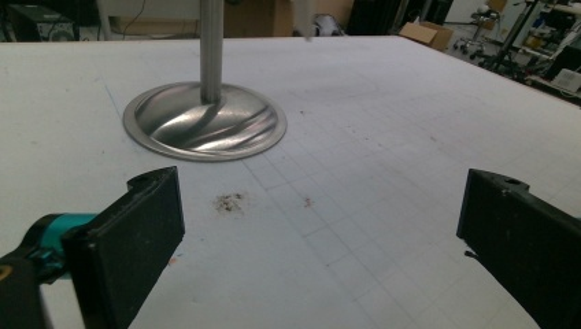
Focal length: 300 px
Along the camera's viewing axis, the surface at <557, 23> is 3.36 metres out.
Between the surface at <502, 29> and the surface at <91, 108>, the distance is 4.24 metres.
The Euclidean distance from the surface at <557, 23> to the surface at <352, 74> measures 4.38 metres.
